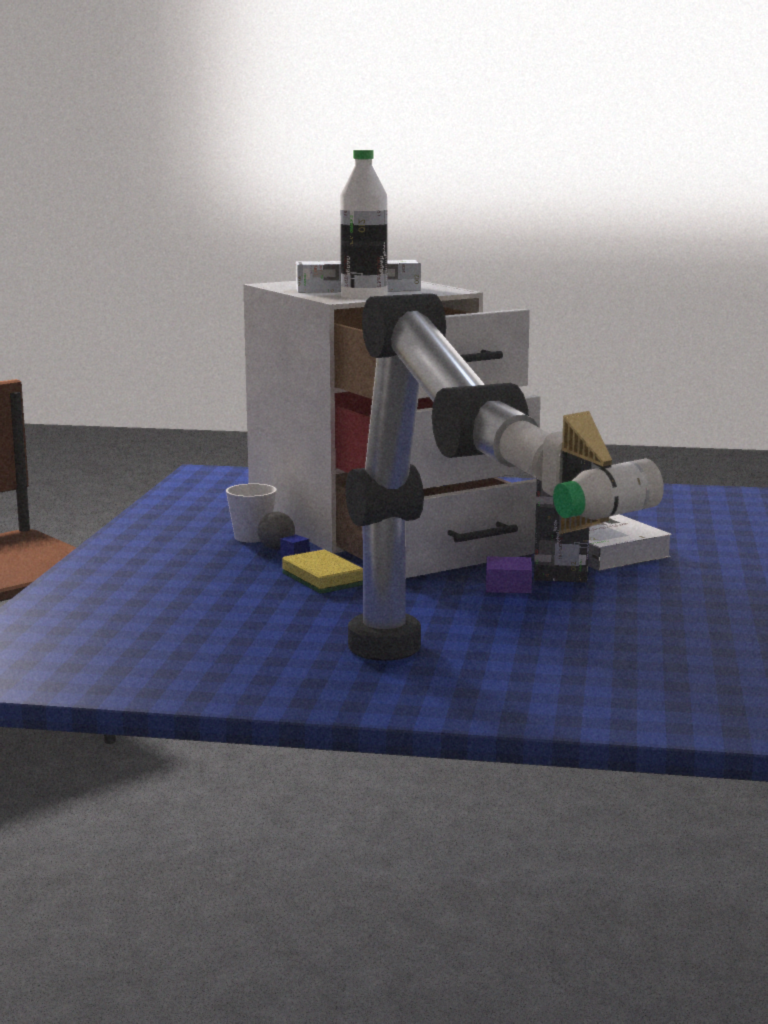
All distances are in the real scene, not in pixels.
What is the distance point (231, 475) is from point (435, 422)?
1.231 m

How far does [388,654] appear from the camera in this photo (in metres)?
1.742

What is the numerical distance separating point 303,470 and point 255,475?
0.175m

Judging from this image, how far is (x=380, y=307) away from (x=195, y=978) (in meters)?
1.515

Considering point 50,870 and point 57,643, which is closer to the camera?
point 57,643

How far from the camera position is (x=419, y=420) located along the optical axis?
78.45 inches

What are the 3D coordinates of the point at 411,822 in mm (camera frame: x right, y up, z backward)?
(60, -680, -3180)

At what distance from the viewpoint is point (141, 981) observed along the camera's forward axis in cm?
260.4

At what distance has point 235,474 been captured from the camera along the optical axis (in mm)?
2632

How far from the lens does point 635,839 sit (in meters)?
3.105

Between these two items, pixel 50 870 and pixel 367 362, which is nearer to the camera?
pixel 367 362

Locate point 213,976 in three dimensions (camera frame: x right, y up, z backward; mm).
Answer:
(-307, -837, -2618)

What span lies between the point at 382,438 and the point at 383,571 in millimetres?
168

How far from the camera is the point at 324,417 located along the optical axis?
2127mm

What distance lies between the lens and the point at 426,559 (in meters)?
2.036

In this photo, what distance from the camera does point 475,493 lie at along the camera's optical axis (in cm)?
205.4

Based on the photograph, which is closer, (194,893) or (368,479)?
(368,479)
